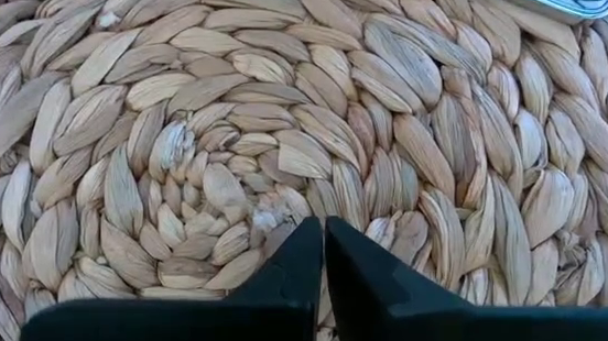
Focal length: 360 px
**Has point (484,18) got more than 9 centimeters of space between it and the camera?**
yes

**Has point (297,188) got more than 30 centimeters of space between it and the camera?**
no

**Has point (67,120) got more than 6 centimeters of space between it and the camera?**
yes

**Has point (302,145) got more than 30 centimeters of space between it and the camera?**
no

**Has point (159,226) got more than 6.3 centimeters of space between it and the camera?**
yes

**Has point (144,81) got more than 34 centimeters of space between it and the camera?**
no

